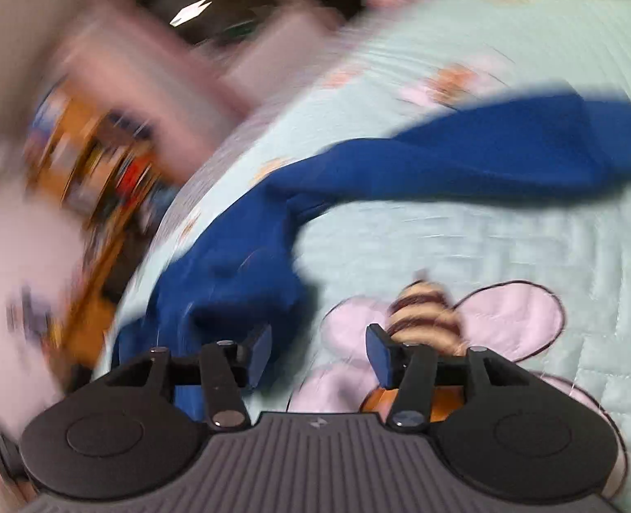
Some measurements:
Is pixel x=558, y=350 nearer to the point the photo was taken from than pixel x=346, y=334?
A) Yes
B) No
A)
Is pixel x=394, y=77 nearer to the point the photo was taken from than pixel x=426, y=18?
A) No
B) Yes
B)
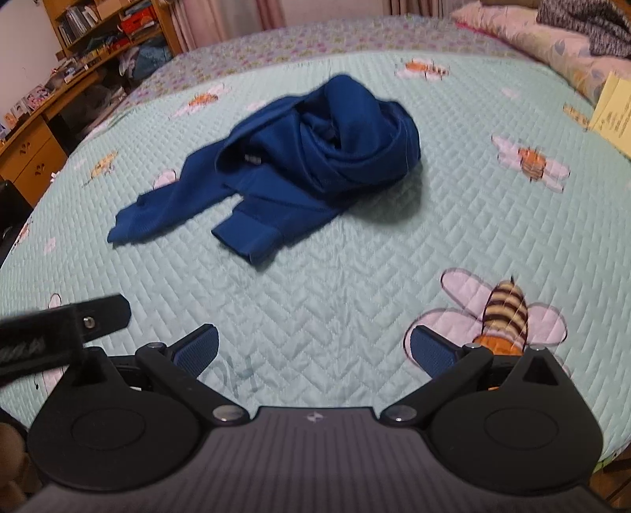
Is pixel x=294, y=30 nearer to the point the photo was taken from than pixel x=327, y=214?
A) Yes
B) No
B)
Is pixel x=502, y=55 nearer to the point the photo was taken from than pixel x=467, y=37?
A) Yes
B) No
A)
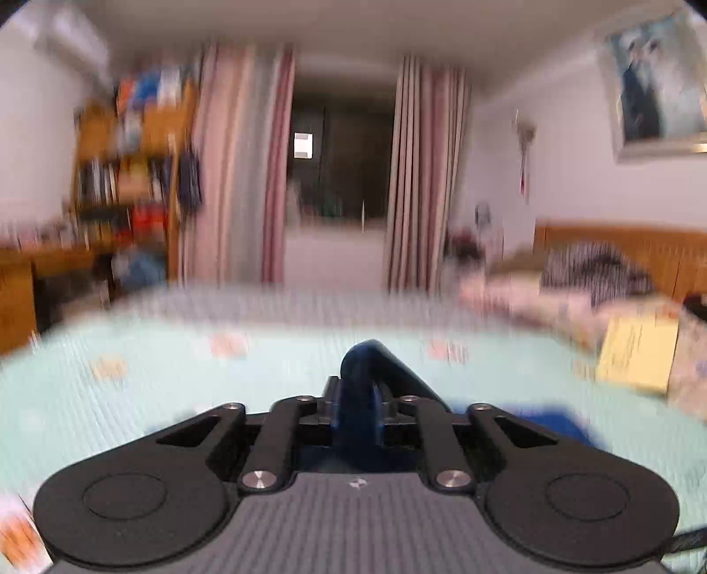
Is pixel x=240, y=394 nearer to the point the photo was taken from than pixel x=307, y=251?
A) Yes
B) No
A)
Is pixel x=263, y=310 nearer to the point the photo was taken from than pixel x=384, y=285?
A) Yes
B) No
A)
